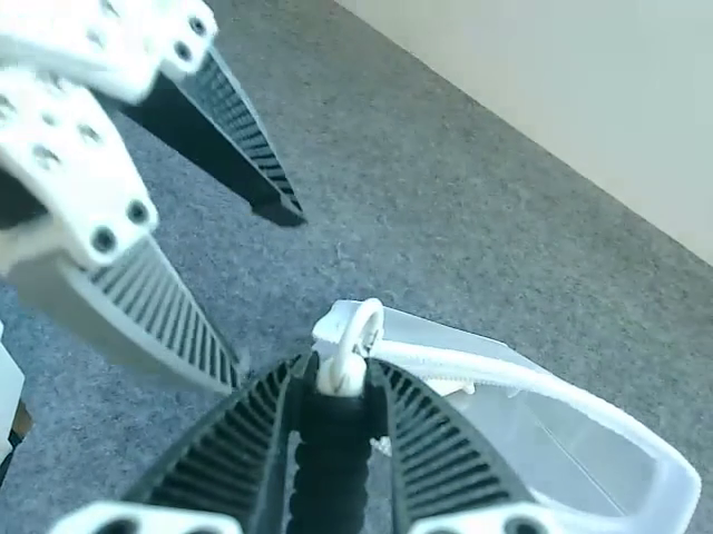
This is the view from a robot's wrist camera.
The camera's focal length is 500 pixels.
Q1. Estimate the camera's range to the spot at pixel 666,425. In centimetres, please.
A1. 36.3

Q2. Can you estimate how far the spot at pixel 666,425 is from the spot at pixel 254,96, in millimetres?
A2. 439

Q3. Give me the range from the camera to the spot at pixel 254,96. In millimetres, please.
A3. 474

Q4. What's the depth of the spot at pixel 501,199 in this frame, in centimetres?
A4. 47.2

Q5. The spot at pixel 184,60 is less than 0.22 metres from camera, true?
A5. yes

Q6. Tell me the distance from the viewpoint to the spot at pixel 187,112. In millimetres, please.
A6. 153

